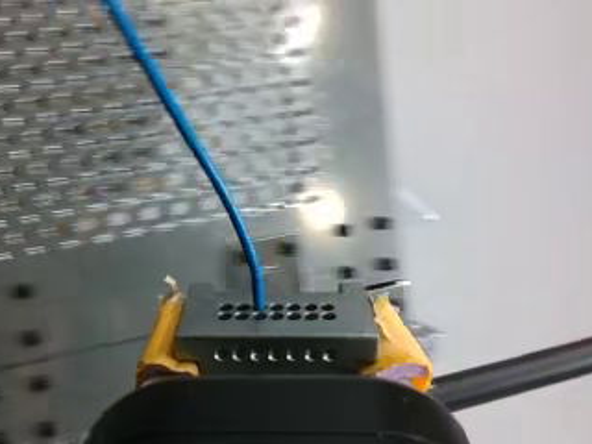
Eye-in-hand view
In camera coordinates, the surface at x=430, y=54 has a depth of 0.42 metres.
Given the surface at x=452, y=407 and the surface at x=276, y=134, the farther one from the lens is the surface at x=452, y=407.
Weighing the surface at x=165, y=250 against the surface at x=465, y=211 for camera distance, the nearer is the surface at x=165, y=250.
The surface at x=565, y=111 and the surface at x=224, y=287 sit about 0.30 metres from each other.
From the lens, the surface at x=224, y=287 is about 0.37 metres away.
Measured from the camera, the surface at x=565, y=111 is 0.46 metres away.
